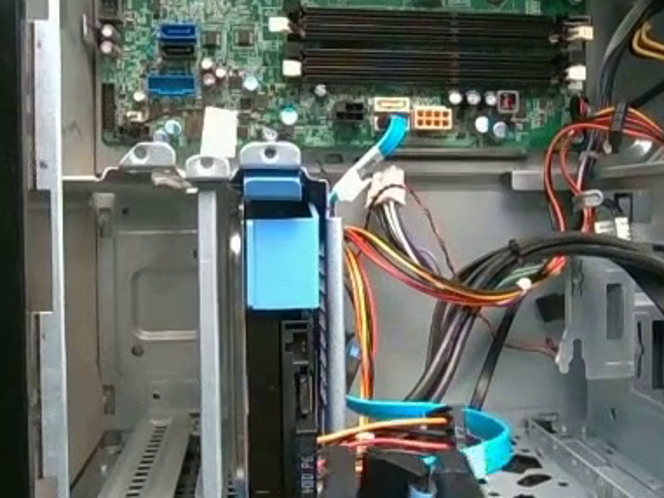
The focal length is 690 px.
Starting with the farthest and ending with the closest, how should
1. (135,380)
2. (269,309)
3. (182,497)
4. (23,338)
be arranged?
(135,380) → (182,497) → (269,309) → (23,338)

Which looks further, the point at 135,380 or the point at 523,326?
the point at 523,326

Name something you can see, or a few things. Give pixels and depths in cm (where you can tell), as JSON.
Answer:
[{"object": "small black-and-blue cable plug", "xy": [392, 483]}, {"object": "dark disk", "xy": [288, 401], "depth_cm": 20.8}]

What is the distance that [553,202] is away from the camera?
34.3 centimetres

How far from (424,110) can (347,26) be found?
0.055 meters

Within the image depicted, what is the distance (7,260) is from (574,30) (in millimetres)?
280

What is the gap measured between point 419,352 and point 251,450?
17.4cm

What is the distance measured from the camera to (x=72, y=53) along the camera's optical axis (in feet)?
0.926

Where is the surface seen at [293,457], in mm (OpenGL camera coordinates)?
(-11, -61, -205)

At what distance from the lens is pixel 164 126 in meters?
0.331

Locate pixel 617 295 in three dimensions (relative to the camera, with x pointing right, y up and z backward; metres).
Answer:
(0.133, -0.021, -0.318)

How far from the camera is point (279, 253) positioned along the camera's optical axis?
0.656 ft

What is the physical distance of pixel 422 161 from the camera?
0.357m

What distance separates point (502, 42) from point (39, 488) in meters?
0.281

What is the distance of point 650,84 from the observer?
0.366m

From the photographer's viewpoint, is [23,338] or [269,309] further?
[269,309]

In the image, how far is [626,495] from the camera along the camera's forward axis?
0.871 ft

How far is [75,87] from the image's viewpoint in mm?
289
